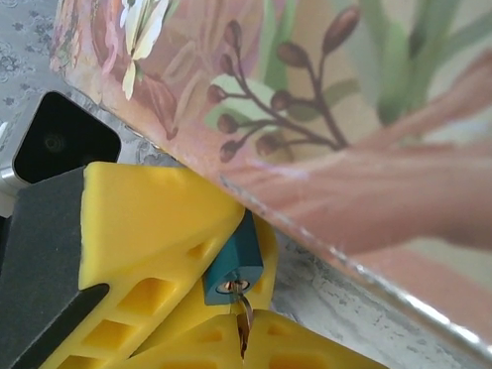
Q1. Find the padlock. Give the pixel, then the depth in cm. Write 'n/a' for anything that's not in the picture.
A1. (238, 252), 9.0 centimetres

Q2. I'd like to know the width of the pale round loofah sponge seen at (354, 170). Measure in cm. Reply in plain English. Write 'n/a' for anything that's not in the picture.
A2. n/a

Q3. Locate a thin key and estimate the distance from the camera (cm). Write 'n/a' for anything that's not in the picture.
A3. (243, 321), 8.6 centimetres

